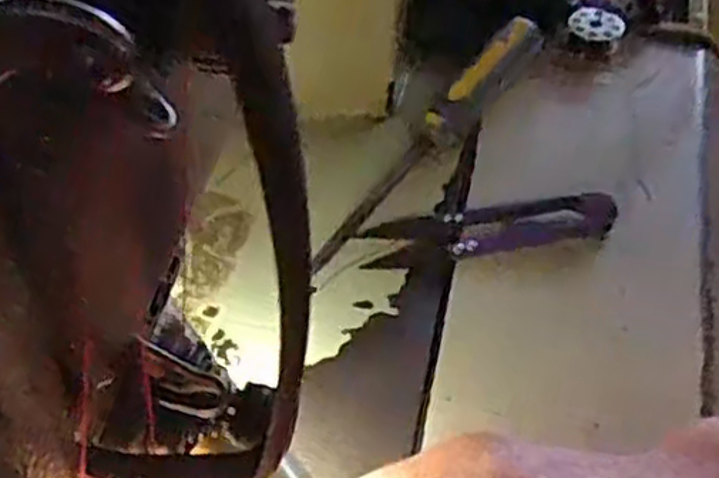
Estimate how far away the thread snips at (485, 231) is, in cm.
35.7
